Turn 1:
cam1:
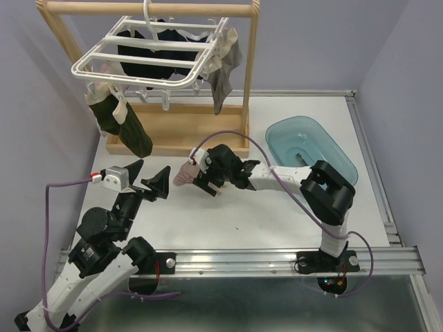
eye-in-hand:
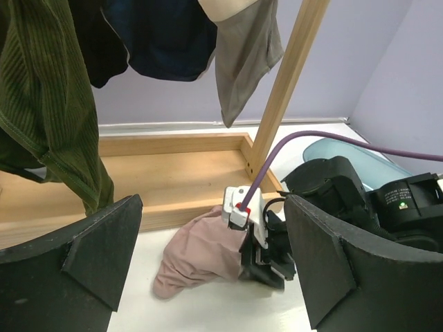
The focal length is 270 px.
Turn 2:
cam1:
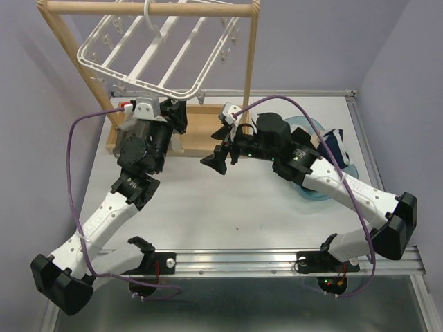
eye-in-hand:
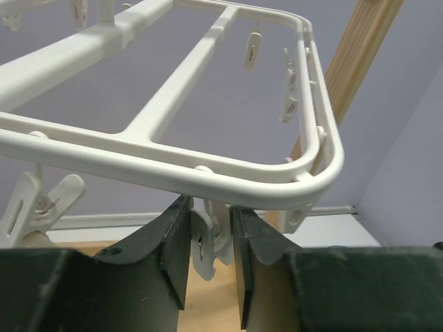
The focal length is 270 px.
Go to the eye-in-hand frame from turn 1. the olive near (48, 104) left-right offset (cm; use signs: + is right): -8.5
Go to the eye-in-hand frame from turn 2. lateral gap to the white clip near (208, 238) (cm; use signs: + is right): -0.2
